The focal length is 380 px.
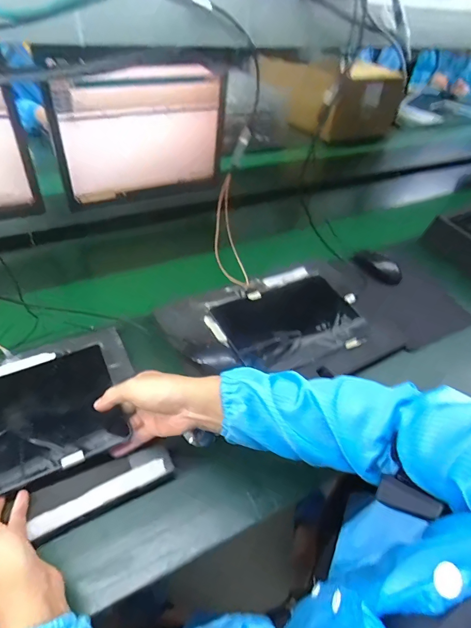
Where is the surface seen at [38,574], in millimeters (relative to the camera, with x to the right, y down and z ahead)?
(-170, 226, 325)

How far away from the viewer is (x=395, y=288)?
0.783 m

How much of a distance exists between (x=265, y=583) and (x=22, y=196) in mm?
1075

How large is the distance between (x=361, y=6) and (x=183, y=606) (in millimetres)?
1184

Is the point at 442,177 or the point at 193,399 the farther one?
the point at 442,177

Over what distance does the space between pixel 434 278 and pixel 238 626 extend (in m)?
0.714

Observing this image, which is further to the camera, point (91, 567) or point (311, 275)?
point (311, 275)

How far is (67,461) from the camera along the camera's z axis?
43.7 cm

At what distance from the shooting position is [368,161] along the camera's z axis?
1.249 metres

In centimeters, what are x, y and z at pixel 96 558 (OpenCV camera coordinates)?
(-15.6, 27.4, 42.0)

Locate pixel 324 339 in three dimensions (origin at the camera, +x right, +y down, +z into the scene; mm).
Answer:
(149, 43, 636)

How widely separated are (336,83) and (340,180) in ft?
1.071

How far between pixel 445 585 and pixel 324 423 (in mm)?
187

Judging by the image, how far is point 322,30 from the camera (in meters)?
0.522

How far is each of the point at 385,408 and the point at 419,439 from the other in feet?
0.155

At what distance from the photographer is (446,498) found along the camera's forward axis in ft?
1.138

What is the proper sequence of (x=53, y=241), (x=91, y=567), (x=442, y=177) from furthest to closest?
(x=442, y=177) > (x=53, y=241) > (x=91, y=567)

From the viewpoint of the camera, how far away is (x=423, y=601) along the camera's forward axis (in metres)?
0.254

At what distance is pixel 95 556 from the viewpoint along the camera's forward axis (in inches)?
16.56

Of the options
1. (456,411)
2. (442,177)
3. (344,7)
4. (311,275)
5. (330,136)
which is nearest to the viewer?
(456,411)

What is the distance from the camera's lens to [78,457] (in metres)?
0.439

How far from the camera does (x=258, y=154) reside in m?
1.219

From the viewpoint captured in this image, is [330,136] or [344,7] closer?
[344,7]
